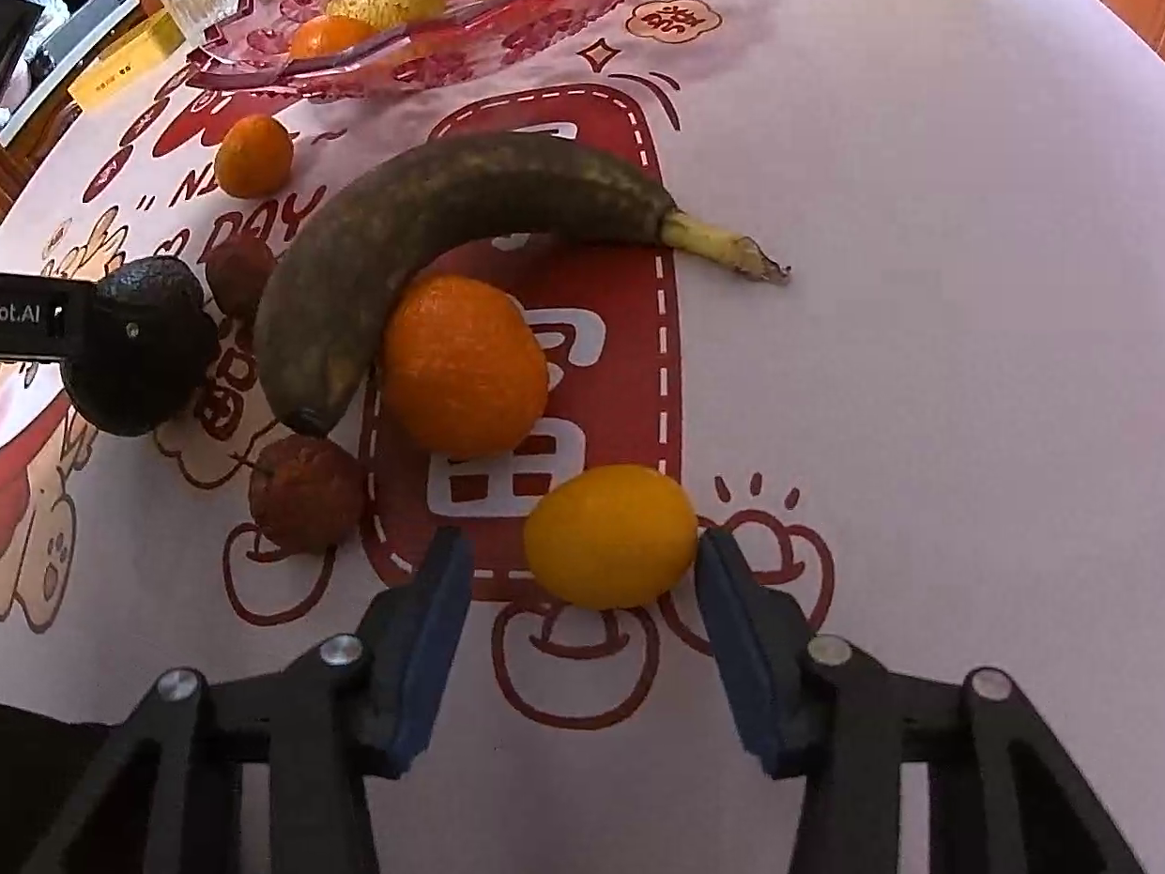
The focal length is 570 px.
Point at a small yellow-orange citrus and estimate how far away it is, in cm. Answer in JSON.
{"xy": [610, 535], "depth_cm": 11.1}
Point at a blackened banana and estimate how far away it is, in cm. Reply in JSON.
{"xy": [450, 231], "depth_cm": 13.9}
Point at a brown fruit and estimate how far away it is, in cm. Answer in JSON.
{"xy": [303, 493], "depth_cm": 13.0}
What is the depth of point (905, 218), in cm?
16.9
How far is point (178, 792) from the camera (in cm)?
4.2
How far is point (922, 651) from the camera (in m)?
0.11
